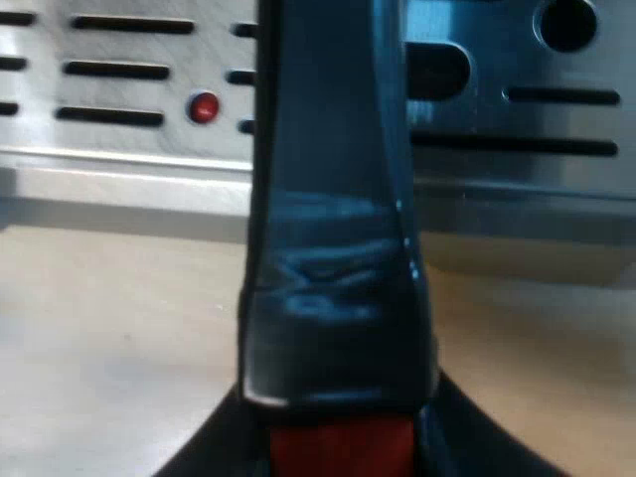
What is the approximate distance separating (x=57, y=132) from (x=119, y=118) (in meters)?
0.021

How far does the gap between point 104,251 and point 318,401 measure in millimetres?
196

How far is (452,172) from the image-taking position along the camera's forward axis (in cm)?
18.6

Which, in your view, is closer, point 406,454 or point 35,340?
point 406,454

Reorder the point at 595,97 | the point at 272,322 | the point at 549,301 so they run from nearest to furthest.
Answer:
the point at 272,322, the point at 595,97, the point at 549,301

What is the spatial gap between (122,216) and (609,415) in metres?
0.191

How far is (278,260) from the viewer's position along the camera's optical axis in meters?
0.081

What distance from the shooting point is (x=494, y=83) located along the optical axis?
18.8 centimetres

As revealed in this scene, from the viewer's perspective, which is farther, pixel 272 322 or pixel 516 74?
pixel 516 74

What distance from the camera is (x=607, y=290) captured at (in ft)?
0.767

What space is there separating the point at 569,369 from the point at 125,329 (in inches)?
6.86

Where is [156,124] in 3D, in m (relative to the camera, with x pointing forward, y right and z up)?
(0.197, -0.055, 0.040)

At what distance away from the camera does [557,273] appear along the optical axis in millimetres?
213

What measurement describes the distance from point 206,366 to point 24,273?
85mm

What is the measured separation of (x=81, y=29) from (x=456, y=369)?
18.0cm

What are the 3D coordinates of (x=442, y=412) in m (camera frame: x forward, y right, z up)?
(0.081, 0.015, -0.022)

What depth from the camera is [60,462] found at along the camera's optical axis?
24.3 centimetres

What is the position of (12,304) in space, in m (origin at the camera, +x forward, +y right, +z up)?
(0.251, -0.129, -0.023)

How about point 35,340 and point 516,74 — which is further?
point 35,340

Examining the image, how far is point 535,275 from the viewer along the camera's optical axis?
0.219 meters

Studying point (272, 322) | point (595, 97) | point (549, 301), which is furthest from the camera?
point (549, 301)

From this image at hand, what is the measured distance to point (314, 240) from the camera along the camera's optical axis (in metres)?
0.082

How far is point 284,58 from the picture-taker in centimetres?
8.5
